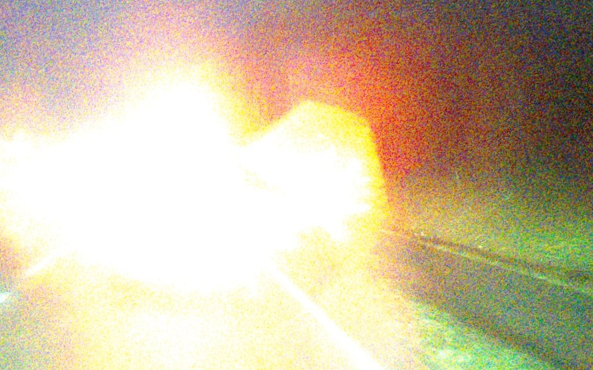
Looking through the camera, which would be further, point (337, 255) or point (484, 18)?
point (484, 18)

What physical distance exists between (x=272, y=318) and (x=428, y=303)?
162 cm

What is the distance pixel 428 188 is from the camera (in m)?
32.6

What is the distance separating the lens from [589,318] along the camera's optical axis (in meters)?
10.4

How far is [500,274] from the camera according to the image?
1485 centimetres

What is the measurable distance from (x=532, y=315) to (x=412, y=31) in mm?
32410

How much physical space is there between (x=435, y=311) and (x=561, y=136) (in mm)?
14192

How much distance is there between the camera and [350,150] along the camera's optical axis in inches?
1945

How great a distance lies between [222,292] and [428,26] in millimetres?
27575

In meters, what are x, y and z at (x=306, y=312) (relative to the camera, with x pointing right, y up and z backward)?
(0.11, -1.32, -11.03)

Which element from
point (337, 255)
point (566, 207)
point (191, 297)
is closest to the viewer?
point (191, 297)

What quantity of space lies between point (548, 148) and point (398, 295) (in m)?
12.8

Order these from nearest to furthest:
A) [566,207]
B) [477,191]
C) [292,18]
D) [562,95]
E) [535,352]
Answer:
[535,352]
[566,207]
[562,95]
[477,191]
[292,18]

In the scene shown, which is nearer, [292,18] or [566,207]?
[566,207]

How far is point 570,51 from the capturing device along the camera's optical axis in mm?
22278

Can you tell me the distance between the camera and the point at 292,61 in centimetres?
5399

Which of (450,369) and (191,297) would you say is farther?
(191,297)

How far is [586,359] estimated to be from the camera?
8.06m

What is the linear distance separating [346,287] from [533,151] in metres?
12.6

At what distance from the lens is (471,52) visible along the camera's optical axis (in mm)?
27679

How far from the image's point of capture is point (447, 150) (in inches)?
1240

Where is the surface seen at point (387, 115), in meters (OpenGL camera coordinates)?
(3.66, 2.70, -41.18)

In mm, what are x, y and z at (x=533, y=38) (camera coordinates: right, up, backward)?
(5290, 3128, -22952)
